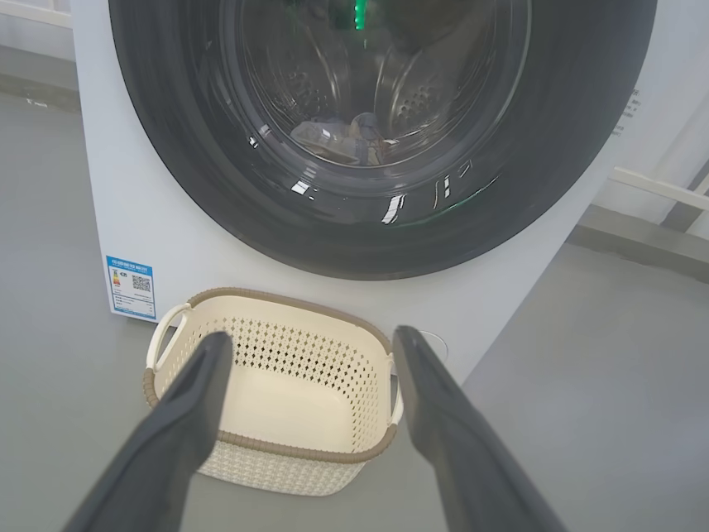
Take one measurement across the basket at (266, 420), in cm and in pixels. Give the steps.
Physical size ≈ 22.8 cm
Edges: (252, 486), (293, 299)
Size in pixels = √((293 - 252)² + (486 - 299)²) = 191 px
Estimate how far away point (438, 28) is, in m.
0.405
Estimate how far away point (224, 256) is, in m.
0.521
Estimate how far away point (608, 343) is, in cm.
87.9
